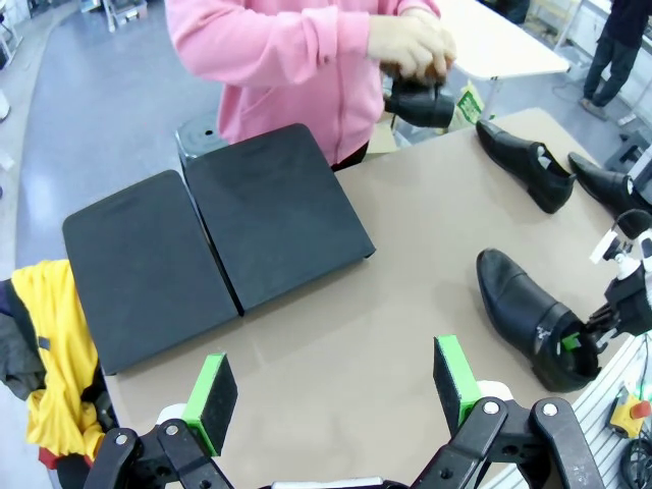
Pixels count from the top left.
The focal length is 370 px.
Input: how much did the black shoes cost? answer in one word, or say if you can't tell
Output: unknown
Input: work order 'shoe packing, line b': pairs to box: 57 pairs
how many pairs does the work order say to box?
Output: the work order says to box 57 pairs.
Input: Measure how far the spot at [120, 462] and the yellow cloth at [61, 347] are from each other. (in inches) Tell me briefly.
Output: That's roughly 32.9 inches.
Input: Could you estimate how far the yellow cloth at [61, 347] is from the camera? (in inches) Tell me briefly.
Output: Its depth is about 26.6 inches.
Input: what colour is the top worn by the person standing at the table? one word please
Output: pink
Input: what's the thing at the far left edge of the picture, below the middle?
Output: it's a pile of clothes or cloth, with a bright yellow piece on top.
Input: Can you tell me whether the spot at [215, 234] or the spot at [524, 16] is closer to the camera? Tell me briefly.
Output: The spot at [215, 234] sits closer.
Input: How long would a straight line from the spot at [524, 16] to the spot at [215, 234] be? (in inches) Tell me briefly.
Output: 177.8 inches or so.
